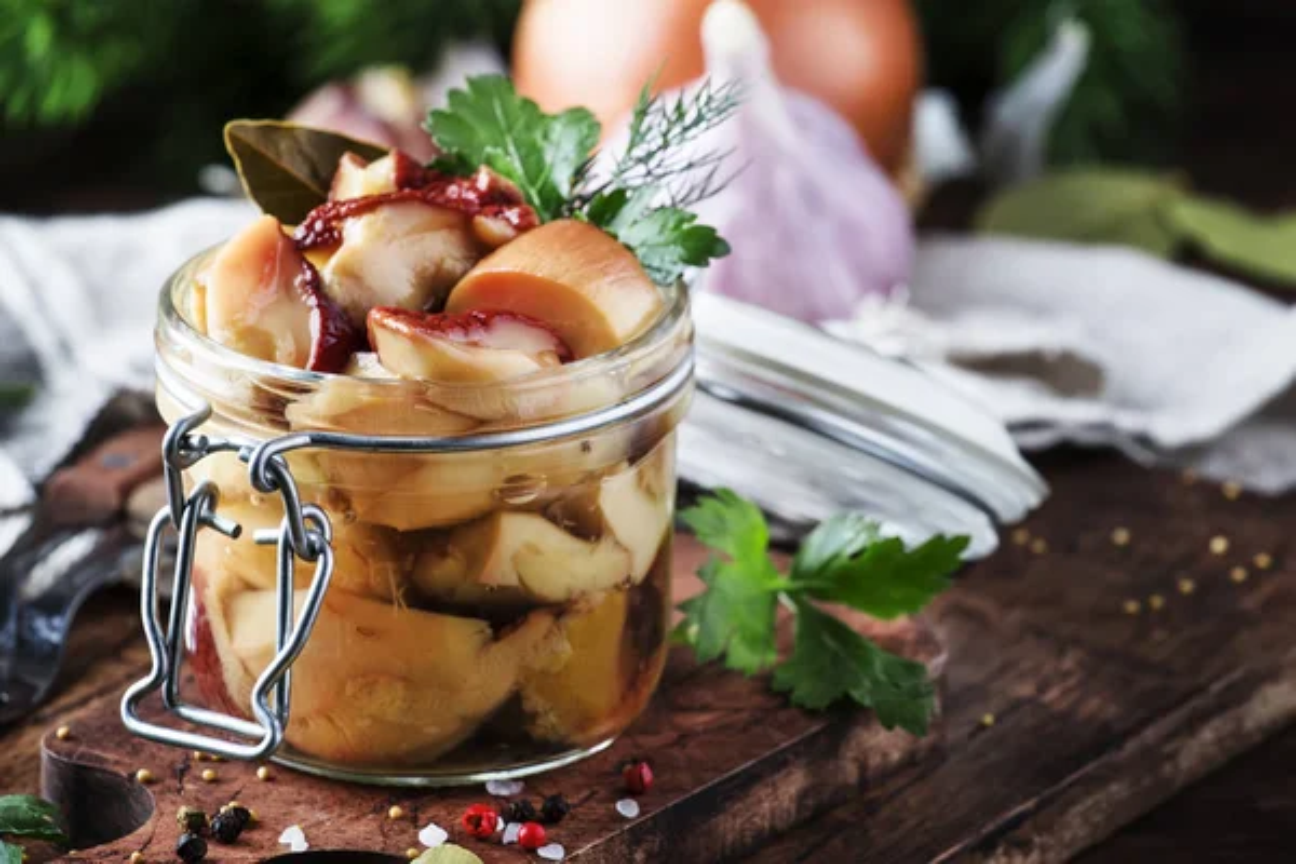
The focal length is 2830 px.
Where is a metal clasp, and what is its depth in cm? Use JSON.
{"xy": [294, 547], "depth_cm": 46.0}
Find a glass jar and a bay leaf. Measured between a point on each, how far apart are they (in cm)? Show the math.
Glass jar: pixel (430, 551), depth ≈ 47.3 cm
Bay leaf: pixel (1089, 208), depth ≈ 84.1 cm
Difference across the image ≈ 18.9 cm
Depth difference = 84.1 - 47.3 = 36.8 cm
Straight-line distance = √(difference across the image² + depth difference²) = √(18.9² + 36.8²) = 41.4 cm
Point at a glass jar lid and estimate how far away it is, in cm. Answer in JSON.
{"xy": [841, 435], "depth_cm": 58.1}
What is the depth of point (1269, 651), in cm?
57.6
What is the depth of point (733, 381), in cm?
58.5
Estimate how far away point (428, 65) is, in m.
0.86
